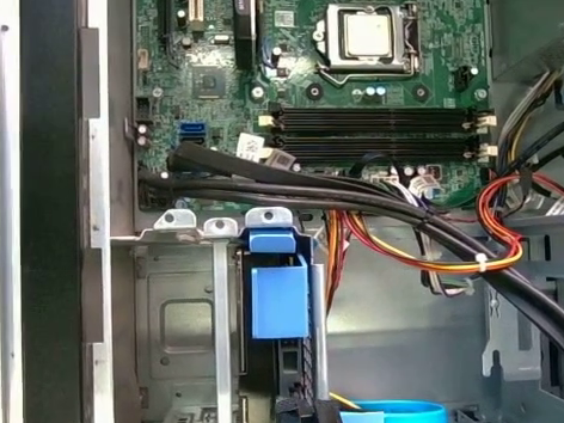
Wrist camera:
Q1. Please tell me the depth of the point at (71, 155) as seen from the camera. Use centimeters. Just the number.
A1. 15.4

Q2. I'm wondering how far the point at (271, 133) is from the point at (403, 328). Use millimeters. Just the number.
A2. 166

